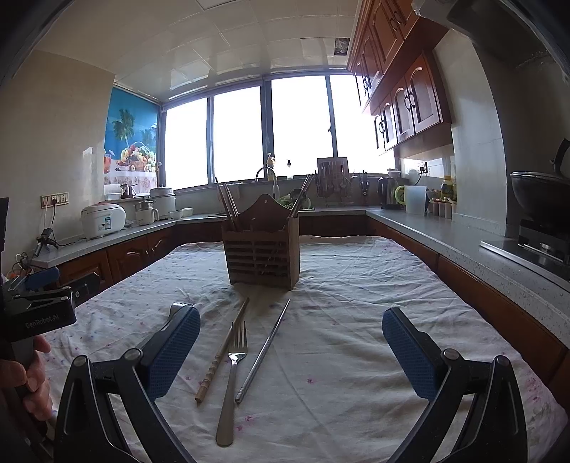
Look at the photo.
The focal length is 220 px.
depth order the point at (401, 250) vs the point at (411, 151) - farther - the point at (411, 151)
depth order the point at (286, 105) vs the point at (161, 391) - farther - the point at (286, 105)
depth order the point at (227, 358) vs the point at (314, 233) - farther - the point at (314, 233)
distance from camera to the point at (127, 144) - 5.3 feet
3D dist the point at (314, 233) to the point at (127, 144) - 6.8 feet
